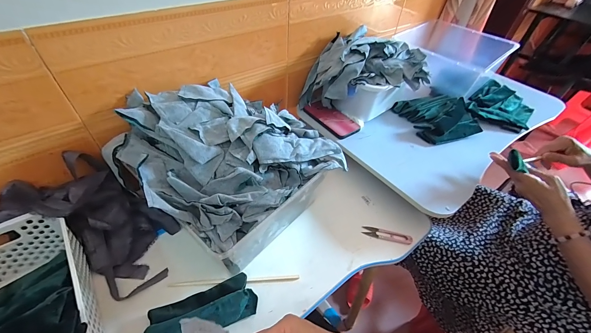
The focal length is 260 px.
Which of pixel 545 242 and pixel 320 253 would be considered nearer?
pixel 320 253

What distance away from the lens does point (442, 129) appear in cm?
70.6

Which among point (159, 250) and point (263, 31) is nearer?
point (159, 250)

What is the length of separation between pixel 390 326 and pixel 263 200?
3.241ft

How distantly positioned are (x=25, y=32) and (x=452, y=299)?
1.063 meters

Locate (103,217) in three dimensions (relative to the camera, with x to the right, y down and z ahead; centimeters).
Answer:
(-35.5, 9.4, 48.5)

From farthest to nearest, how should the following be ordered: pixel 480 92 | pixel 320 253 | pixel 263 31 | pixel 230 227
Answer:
1. pixel 480 92
2. pixel 263 31
3. pixel 320 253
4. pixel 230 227

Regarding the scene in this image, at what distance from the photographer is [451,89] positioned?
2.924ft

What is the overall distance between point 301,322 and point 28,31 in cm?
53.8

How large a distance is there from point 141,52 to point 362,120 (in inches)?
21.20

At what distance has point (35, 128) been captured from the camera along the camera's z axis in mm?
434

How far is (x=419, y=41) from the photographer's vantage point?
3.491ft

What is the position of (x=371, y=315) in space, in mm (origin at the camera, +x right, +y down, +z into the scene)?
(327, 641, 1131)

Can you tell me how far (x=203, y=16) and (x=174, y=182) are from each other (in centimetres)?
32.3

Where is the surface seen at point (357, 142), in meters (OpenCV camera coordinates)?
(0.162, -0.063, 0.681)

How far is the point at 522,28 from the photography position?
1919 mm

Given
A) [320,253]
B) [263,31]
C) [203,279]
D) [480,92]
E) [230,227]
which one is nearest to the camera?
[230,227]

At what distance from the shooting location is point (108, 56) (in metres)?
0.441

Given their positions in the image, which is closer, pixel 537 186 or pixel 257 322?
pixel 257 322

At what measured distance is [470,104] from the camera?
793 millimetres

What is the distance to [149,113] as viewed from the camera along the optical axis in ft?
1.506

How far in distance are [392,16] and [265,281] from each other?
91.3cm

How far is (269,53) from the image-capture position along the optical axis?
25.12 inches
